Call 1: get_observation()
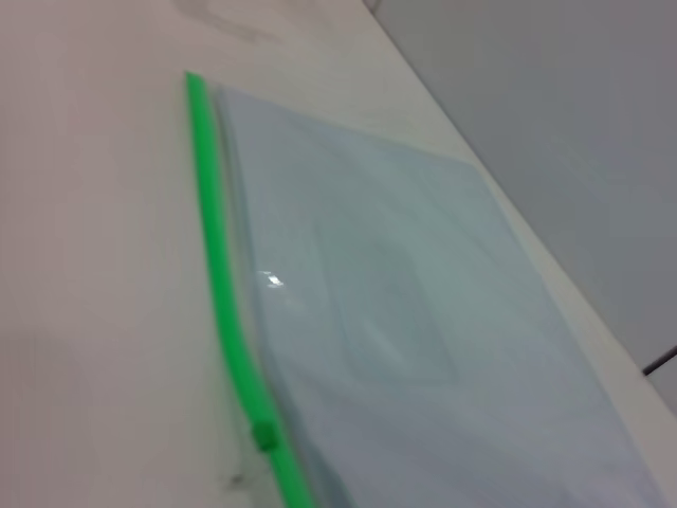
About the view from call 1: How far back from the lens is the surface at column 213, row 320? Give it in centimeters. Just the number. 26.3
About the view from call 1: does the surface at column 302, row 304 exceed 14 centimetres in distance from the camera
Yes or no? Yes
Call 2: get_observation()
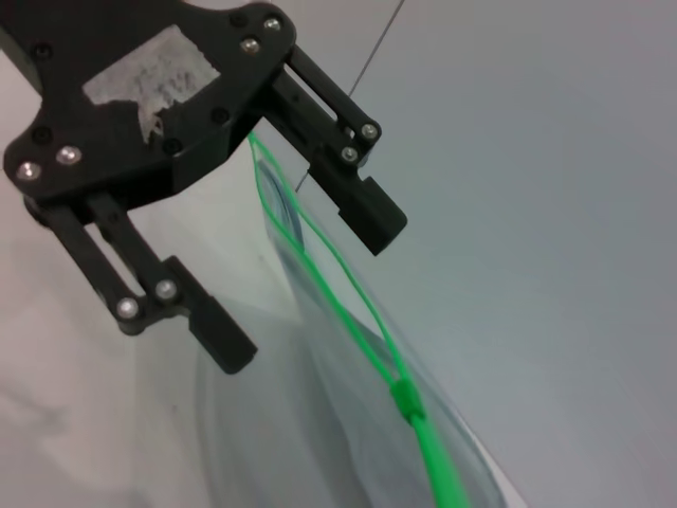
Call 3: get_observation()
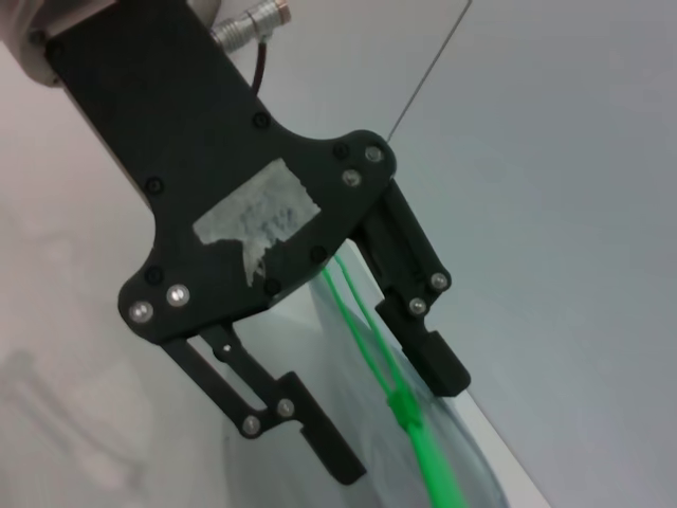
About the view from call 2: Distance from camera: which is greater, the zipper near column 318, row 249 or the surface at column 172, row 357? zipper near column 318, row 249
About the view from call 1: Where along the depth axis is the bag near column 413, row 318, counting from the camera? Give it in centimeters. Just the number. 32.6
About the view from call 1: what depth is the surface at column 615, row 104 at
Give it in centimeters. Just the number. 42.8
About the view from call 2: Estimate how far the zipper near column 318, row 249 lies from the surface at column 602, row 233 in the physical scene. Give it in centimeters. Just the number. 23.1
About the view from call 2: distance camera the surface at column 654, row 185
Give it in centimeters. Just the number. 36.6
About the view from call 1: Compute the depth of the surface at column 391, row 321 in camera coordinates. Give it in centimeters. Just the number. 31.6
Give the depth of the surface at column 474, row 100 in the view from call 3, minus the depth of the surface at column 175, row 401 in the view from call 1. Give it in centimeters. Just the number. 26.1
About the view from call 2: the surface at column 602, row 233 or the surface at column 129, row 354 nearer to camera surface at column 129, row 354
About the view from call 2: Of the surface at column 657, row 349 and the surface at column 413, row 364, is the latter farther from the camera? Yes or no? Yes
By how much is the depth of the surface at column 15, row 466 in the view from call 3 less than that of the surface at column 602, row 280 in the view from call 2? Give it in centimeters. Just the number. 12.5
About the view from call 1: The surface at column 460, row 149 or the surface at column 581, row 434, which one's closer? surface at column 581, row 434
